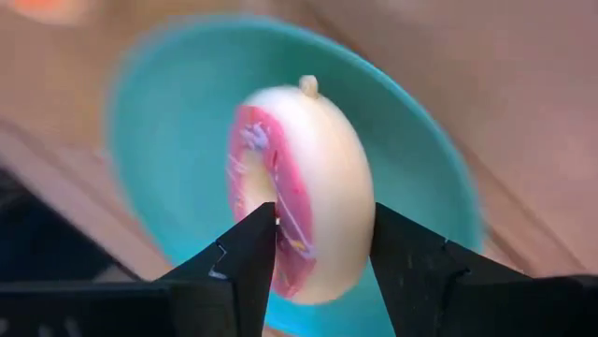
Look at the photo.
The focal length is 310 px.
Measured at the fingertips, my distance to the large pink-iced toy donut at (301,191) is 2.5 cm.
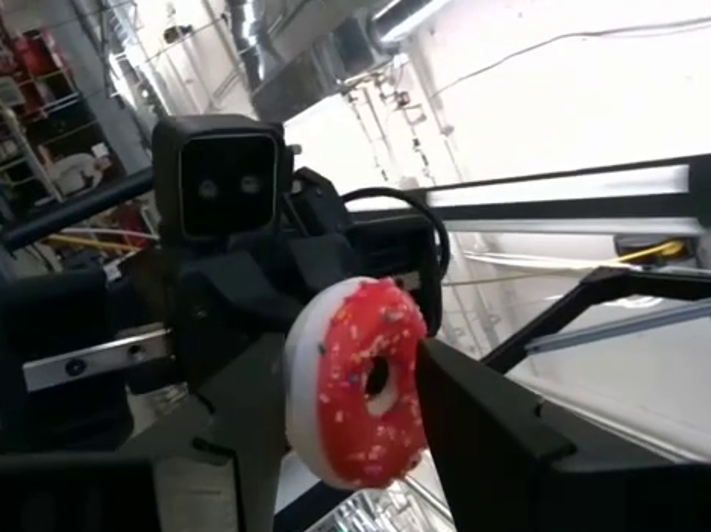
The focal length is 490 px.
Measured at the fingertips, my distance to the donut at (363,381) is 0.5 cm.
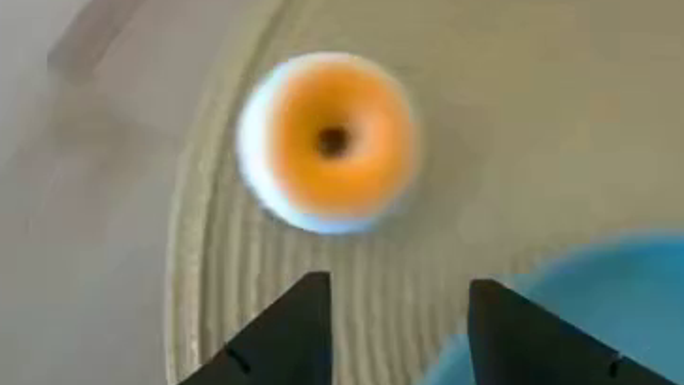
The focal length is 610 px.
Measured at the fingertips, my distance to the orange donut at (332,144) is 6.5 cm.
